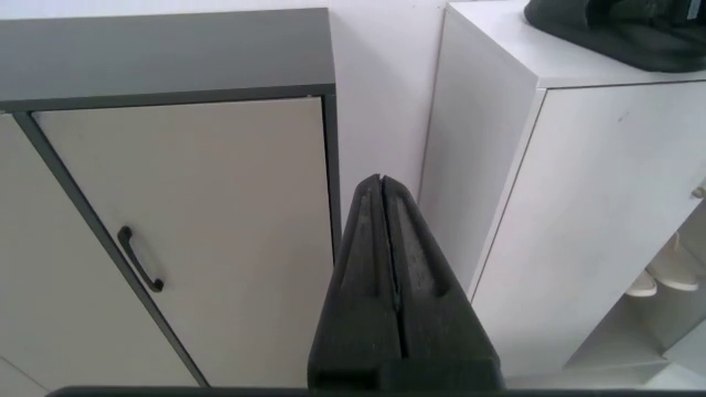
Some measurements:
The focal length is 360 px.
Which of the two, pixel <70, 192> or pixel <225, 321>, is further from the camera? The farther one is pixel <225, 321>.
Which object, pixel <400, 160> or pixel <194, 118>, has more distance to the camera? pixel <400, 160>
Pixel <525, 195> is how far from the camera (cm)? Around 34.9 cm.
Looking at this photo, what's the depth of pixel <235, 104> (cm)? That's 27.0 cm.
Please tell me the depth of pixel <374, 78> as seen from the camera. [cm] About 53.5 cm.
